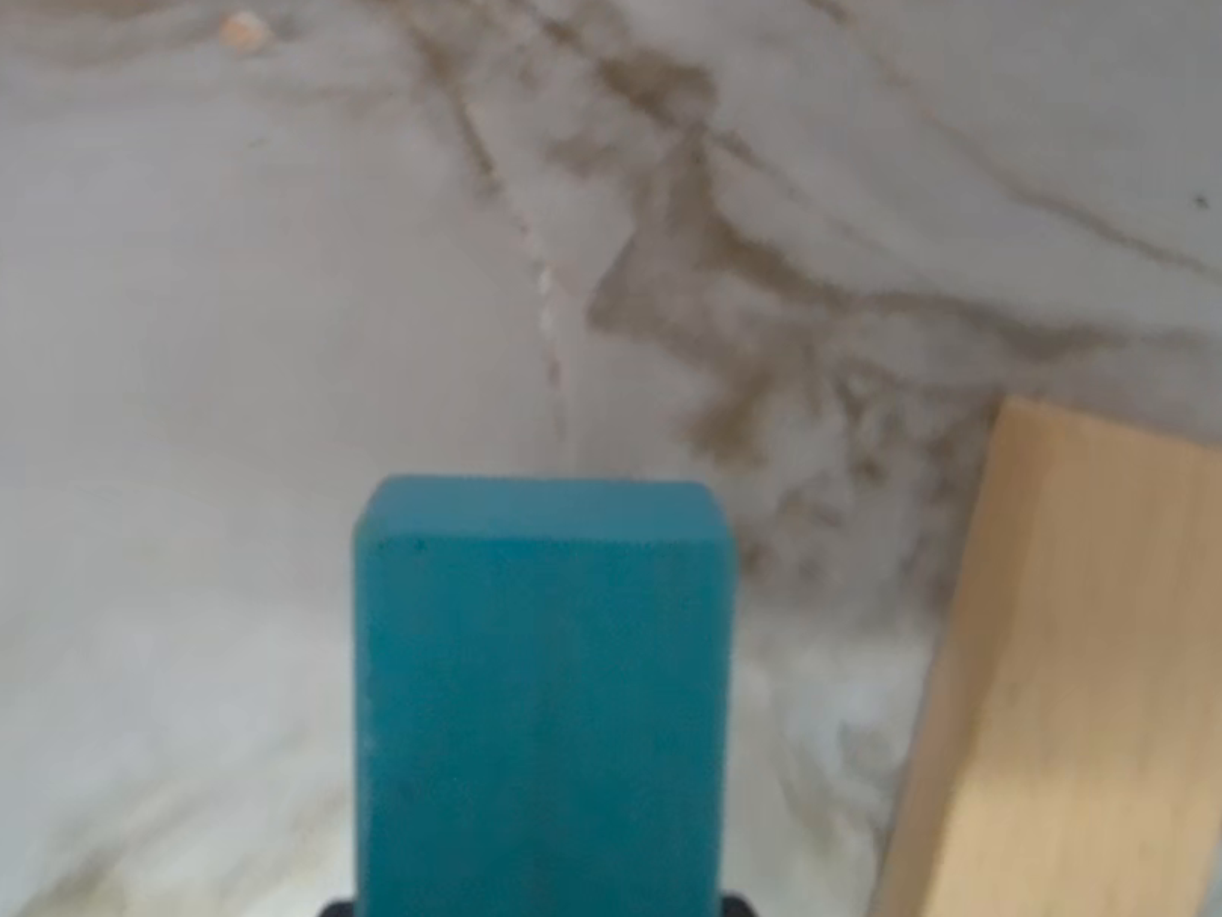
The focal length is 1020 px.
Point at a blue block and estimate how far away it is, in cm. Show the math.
Location: (543, 597)
Edges: (358, 882), (716, 882)
Size in the image = 716 - 358 = 358 px
True size: about 2.8 cm
Depth = focal length * true size / size in the image = 1020 * 2.8 / 358 = 8.0 cm
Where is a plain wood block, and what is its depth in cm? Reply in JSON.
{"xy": [1136, 541], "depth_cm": 10.9}
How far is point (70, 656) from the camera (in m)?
0.130
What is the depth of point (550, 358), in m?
0.123
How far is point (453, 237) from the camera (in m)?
0.122
